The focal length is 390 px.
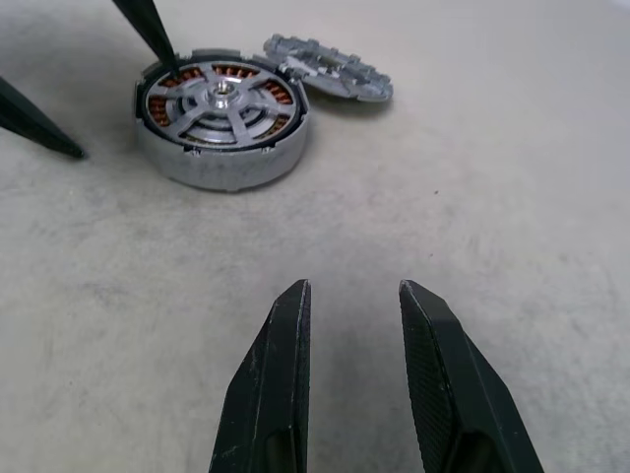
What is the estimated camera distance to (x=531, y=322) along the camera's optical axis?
172 mm

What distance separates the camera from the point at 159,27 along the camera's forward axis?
184 mm

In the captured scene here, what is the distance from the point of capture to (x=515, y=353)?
162 millimetres

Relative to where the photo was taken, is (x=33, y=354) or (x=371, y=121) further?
(x=371, y=121)

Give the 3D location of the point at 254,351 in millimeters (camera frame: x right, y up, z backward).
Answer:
(-10, -22, -74)

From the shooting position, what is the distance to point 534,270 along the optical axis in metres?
0.191

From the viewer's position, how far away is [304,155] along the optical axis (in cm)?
22.2

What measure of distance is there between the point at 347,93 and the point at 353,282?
0.402 feet

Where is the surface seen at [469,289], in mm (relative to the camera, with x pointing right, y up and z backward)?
(74, -24, -179)

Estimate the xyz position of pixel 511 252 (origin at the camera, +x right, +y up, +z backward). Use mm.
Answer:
(102, -8, -196)

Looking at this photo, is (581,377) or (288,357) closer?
(288,357)

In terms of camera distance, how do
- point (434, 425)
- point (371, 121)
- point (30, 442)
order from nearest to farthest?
point (434, 425) < point (30, 442) < point (371, 121)

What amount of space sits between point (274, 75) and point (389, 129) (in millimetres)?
80

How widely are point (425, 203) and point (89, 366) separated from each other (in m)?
0.171

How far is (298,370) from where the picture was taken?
0.069 meters

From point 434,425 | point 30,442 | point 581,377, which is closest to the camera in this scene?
point 434,425

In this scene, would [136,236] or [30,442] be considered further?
[136,236]

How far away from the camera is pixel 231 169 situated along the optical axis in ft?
0.600

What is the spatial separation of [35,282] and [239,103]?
4.83 inches

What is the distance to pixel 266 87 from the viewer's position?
0.221 meters

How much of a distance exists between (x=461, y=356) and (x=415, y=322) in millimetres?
16

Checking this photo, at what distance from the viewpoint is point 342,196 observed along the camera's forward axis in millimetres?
205
